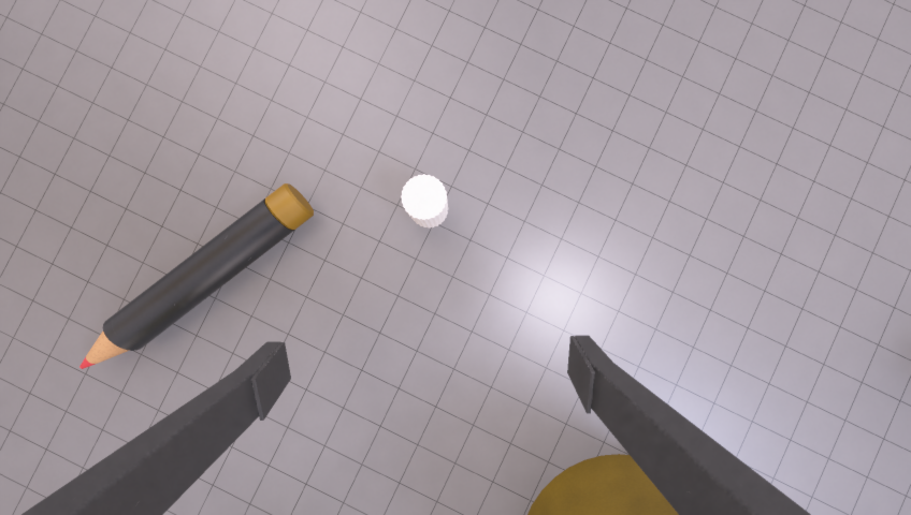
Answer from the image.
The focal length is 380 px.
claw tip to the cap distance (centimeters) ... 6.0
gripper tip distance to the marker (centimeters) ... 10.5
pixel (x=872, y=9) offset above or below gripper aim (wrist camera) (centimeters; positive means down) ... -12.8
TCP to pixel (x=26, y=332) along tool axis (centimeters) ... 4.6
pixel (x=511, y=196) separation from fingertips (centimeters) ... 8.7
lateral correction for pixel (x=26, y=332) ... left
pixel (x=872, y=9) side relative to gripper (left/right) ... right
